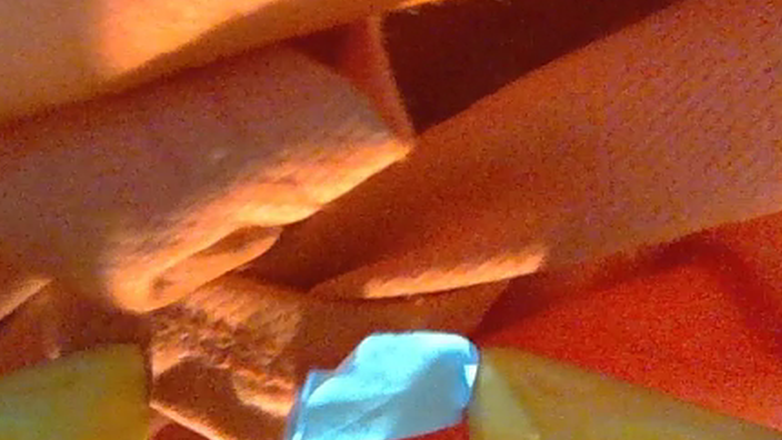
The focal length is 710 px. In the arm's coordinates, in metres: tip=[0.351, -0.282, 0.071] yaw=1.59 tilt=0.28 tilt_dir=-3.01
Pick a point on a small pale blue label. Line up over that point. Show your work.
Small pale blue label: pixel (380, 393)
Where the gripper would land: (304, 384)
Gap right in the image: about 0.010 m
Gap up in the image: about 0.001 m
Image right, in the arm's axes = (cos(yaw), sin(yaw)) = (cos(1.59), sin(1.59)) = (-0.019, 1.000)
Image up, in the arm's axes = (-sin(yaw), cos(yaw)) = (-1.000, -0.019)
Move = gap right * image right + gap up * image up = 0.010 * (-0.019, 1.000) + 0.001 * (-1.000, -0.019) = (-0.001, 0.010) m
Goal = tip + move = (0.351, -0.282) + (-0.001, 0.010) = (0.350, -0.272) m
Distance to move = sqrt((-0.001)^2 + 0.010^2) = 0.010 m
Already lined up (within 0.02 m)? 0.010 < 0.02, so yes
